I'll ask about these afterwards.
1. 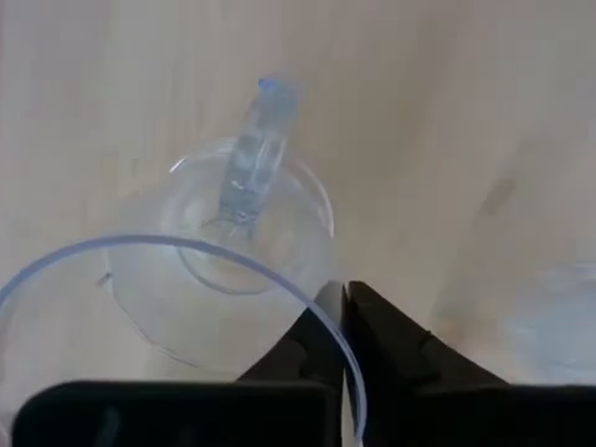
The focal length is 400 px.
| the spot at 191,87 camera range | 18.2 centimeters |
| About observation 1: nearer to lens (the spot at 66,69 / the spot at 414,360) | The spot at 414,360 |
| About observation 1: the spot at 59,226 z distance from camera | 20.8 centimeters |
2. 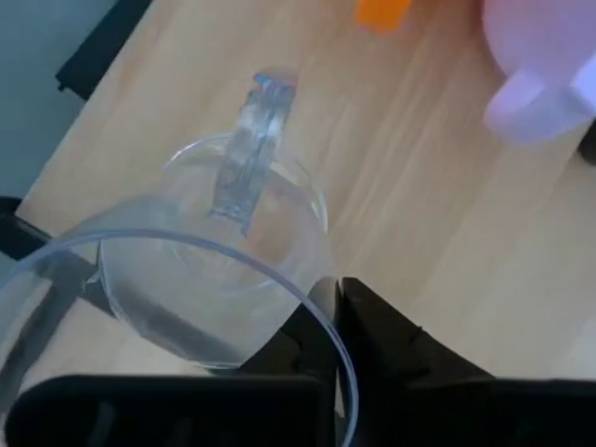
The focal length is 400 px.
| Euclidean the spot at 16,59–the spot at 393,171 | 112.9 centimeters |
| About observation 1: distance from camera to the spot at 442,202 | 19.4 centimeters |
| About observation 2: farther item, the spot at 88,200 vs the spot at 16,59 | The spot at 16,59 |
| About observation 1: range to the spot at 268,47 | 17.5 centimeters |
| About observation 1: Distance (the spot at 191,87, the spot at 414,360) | 16.0 centimeters |
